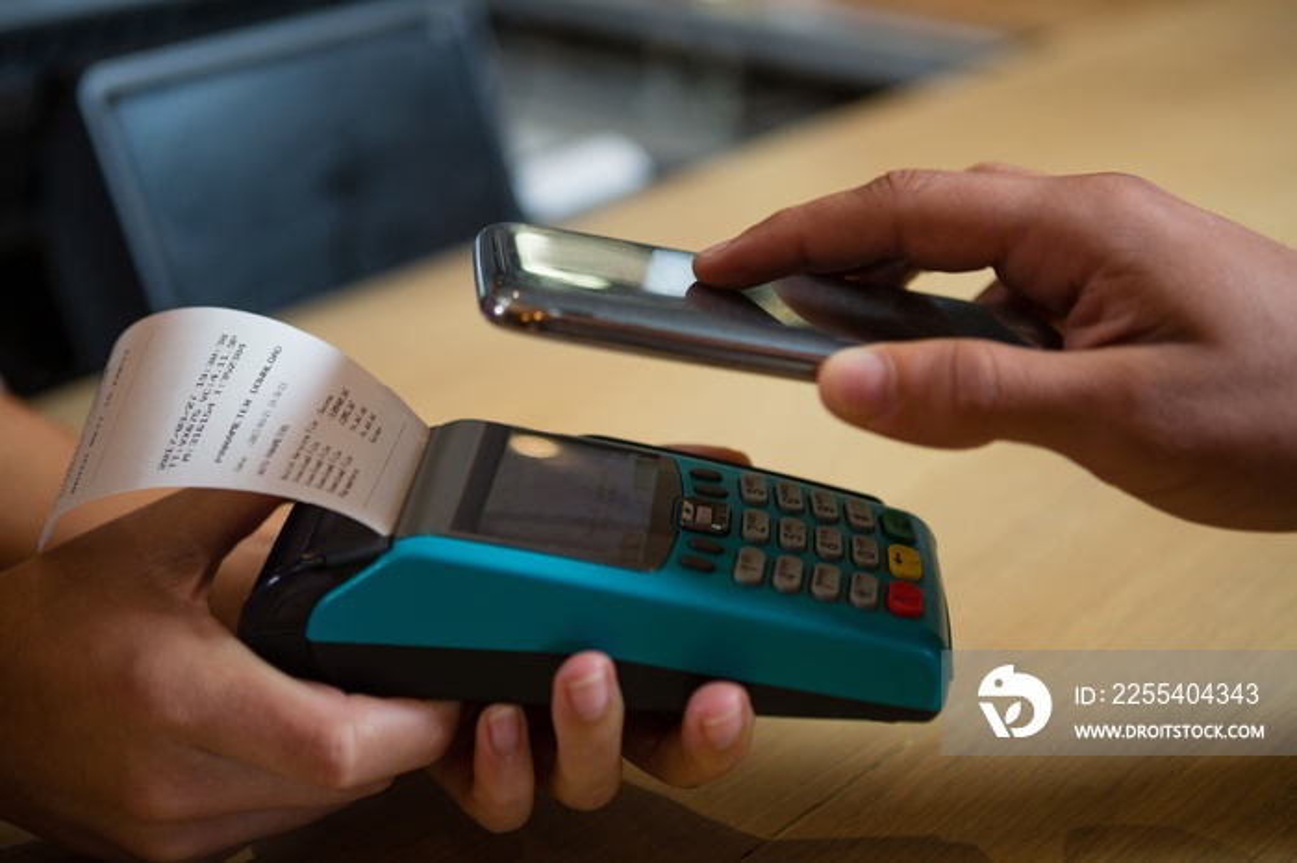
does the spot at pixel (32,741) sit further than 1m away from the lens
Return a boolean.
false
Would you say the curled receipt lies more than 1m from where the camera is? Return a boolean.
false
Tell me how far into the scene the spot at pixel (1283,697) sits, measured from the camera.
approximately 0.590m
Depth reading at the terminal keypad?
approximately 0.551m
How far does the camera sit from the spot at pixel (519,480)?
approximately 0.538m
